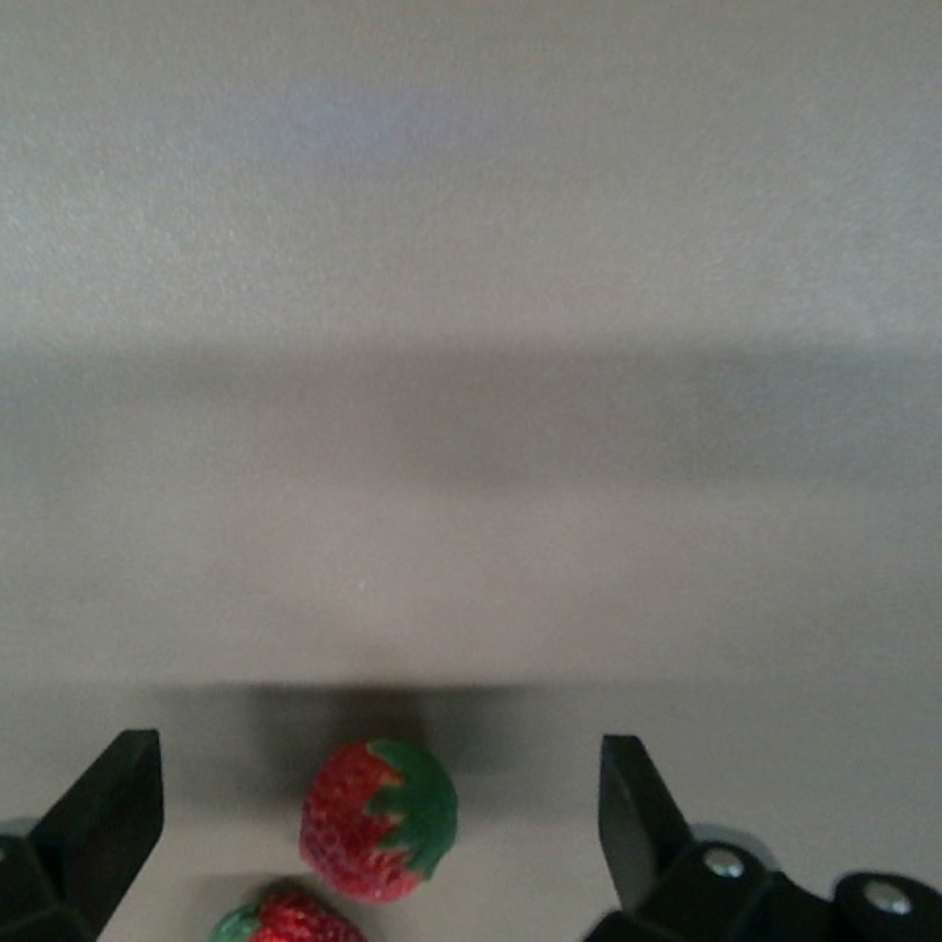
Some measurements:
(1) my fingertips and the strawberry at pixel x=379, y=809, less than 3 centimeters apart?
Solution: Yes
